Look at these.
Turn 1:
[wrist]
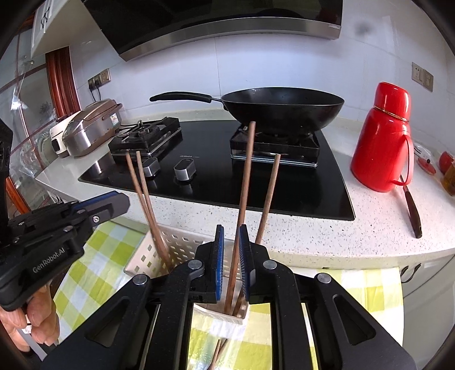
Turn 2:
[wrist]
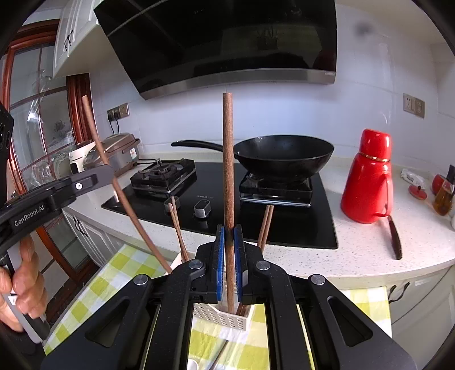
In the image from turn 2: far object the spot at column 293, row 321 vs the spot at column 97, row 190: spot at column 97, row 190
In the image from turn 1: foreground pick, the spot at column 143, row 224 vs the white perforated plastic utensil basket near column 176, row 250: white perforated plastic utensil basket near column 176, row 250
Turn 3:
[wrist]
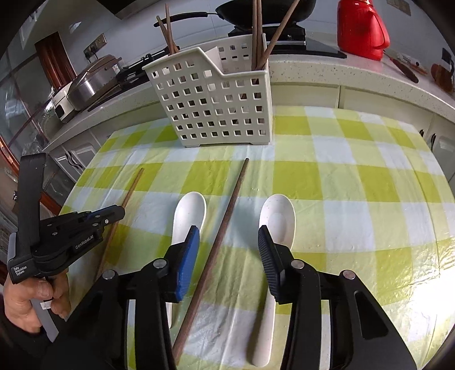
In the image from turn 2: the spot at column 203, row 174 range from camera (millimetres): 716
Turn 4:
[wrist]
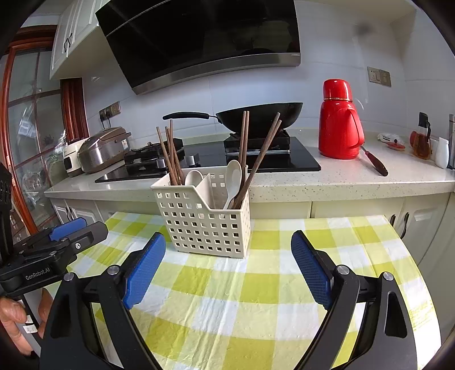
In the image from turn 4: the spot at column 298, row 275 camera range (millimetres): 241
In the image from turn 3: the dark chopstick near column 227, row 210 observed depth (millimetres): 185
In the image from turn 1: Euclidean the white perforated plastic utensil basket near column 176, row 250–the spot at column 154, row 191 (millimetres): 168
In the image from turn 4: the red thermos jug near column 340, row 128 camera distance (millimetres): 398
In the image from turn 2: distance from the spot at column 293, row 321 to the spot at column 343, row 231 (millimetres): 413
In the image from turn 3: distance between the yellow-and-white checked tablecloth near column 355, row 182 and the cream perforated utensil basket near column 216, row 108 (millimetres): 194
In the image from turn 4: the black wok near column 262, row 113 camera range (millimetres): 446
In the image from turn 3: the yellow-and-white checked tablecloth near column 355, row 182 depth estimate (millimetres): 170
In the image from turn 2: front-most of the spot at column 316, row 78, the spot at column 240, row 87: spot at column 316, row 78
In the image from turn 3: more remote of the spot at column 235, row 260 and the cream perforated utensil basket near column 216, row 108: cream perforated utensil basket near column 216, row 108
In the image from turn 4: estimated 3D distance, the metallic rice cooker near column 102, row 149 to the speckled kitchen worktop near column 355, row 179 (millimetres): 1079
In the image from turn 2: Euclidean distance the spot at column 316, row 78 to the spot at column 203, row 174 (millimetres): 603
